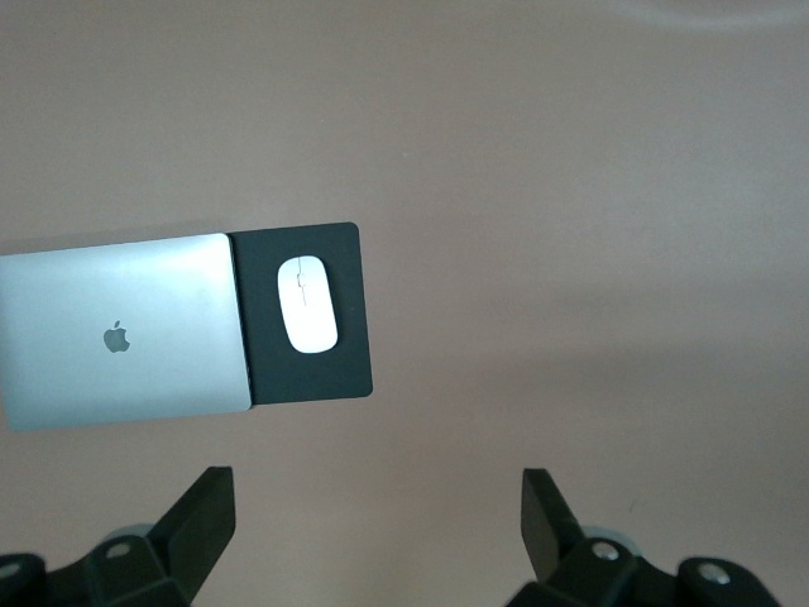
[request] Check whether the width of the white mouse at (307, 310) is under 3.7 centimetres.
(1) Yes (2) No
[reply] 2
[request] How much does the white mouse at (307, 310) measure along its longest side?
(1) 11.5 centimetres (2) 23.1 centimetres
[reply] 1
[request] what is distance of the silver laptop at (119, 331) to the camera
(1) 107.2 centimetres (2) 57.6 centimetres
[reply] 2
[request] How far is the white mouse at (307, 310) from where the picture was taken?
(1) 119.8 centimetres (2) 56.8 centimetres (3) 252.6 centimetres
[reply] 2
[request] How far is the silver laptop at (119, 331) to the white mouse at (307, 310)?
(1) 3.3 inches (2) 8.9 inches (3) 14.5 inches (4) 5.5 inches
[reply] 2
